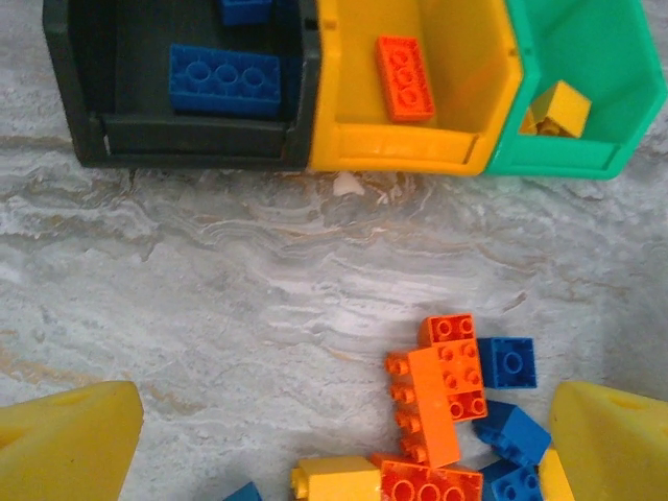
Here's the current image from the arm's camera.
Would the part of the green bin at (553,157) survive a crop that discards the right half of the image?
No.

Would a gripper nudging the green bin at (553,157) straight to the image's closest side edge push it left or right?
Right.

